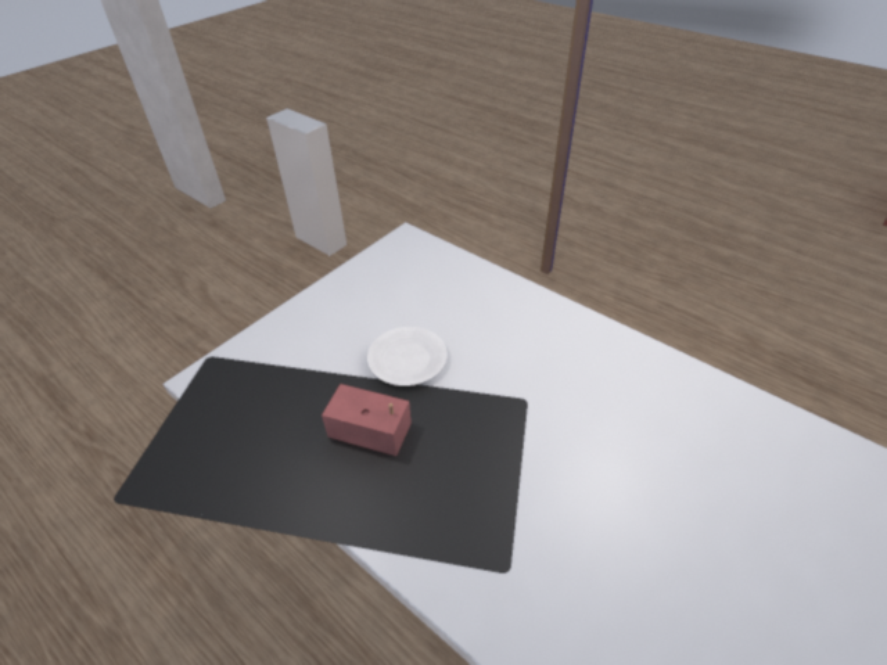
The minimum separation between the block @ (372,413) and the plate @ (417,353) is 57mm.
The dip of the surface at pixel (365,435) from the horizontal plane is 90 deg.
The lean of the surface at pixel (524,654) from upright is 90 deg.
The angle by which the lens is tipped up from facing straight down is 45 deg.
